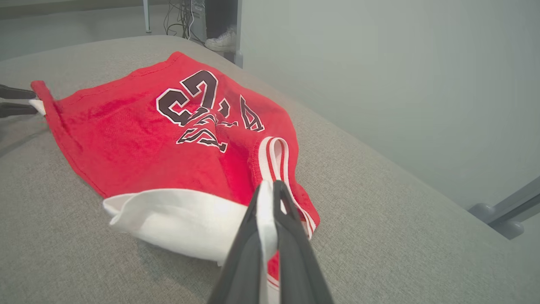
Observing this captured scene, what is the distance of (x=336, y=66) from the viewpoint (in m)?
0.602

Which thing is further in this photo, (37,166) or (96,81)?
(96,81)

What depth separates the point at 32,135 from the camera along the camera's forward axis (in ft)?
0.822

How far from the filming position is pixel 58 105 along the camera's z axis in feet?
0.903

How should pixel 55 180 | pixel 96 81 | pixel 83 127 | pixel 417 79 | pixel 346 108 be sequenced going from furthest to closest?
pixel 346 108
pixel 417 79
pixel 96 81
pixel 83 127
pixel 55 180

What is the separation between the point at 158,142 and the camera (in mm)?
258

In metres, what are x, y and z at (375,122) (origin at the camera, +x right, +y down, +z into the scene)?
(0.296, -0.082, 0.598)

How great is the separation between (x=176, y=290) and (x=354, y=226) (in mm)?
181

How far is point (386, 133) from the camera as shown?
1.938 feet

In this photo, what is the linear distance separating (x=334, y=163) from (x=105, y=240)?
272 mm

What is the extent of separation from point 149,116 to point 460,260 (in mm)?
410

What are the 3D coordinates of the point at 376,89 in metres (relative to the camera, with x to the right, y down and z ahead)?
(0.279, -0.164, 0.558)

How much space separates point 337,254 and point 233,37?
1265mm

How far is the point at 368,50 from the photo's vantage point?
52.8 cm

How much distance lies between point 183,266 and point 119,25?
184.2cm

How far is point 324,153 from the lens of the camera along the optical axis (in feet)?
1.029

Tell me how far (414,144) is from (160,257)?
1.998 feet

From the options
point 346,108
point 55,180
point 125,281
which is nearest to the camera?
point 125,281

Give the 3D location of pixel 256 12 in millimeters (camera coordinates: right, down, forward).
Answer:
(-46, -466, 699)

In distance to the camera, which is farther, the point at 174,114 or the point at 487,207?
the point at 487,207

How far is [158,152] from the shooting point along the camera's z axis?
243 millimetres

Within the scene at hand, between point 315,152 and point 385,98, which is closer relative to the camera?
point 315,152

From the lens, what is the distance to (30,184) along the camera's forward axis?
210 mm
